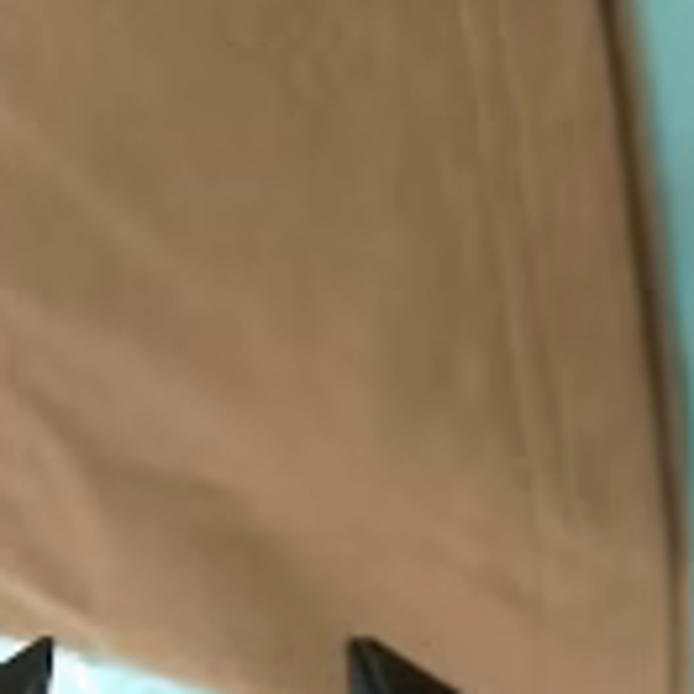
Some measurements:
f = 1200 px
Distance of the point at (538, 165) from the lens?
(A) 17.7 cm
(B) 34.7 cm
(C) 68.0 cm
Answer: A
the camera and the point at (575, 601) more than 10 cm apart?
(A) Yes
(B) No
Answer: A
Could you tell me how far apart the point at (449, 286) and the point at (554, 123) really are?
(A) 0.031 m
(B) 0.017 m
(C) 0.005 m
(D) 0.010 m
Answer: A
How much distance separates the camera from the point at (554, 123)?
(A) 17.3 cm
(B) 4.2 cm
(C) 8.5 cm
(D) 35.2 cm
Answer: A
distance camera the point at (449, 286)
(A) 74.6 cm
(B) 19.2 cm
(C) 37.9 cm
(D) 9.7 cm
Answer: B
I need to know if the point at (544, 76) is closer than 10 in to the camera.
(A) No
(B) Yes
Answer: B
